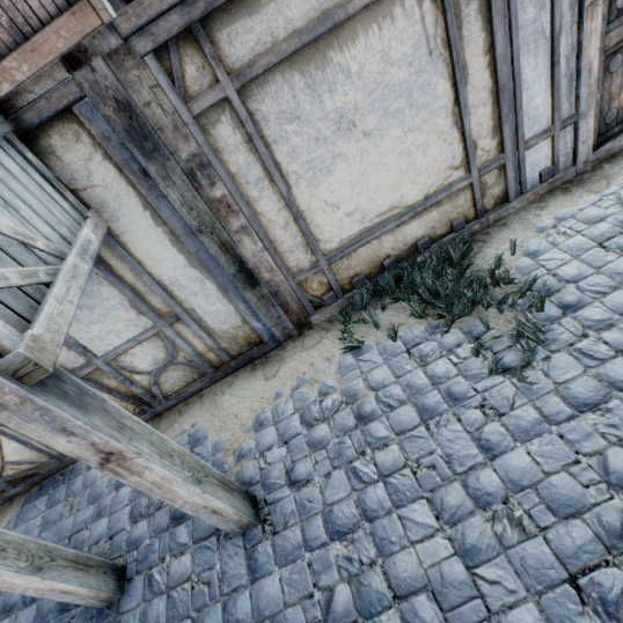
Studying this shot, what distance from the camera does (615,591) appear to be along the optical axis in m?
1.88

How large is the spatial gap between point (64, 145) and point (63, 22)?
833mm

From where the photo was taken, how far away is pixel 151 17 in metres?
2.55

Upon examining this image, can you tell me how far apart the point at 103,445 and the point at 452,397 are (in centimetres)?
253

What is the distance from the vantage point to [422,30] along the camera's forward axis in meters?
3.05

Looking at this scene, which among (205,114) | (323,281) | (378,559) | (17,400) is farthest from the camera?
(323,281)

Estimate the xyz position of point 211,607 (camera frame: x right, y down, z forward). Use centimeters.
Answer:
(-76, 225, 270)

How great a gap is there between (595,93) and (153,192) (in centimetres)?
423

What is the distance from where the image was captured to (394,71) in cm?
316

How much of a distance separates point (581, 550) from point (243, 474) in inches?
102

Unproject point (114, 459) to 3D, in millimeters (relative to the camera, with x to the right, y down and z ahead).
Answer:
(-1140, 858, 2107)

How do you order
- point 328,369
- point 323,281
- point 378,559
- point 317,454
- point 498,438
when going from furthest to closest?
point 323,281 > point 328,369 > point 317,454 > point 498,438 > point 378,559

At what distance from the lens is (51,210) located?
255cm

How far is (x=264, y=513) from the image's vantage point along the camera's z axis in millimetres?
3040

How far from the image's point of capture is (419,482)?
8.80 ft

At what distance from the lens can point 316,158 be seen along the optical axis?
3375 mm

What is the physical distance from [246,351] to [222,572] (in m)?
2.20

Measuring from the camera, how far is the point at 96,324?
12.0ft

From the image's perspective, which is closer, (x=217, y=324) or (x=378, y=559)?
(x=378, y=559)

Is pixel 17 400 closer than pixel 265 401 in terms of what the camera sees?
Yes

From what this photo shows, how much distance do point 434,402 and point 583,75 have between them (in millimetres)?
3331

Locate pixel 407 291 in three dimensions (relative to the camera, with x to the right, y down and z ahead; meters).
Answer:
(1.02, -0.21, 3.97)

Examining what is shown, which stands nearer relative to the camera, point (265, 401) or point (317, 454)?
point (317, 454)
